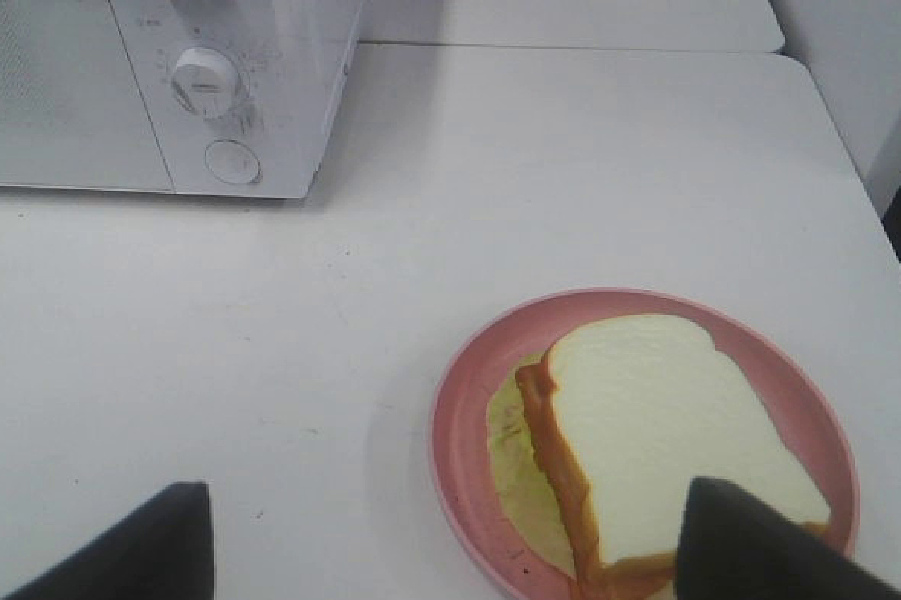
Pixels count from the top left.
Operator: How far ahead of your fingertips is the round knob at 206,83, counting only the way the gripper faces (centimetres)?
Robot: 37.5 centimeters.
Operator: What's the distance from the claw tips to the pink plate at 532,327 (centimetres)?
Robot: 33.2 centimeters.
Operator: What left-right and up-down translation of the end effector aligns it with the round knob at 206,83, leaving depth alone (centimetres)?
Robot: Left 13.3 centimeters / up 5.0 centimeters.
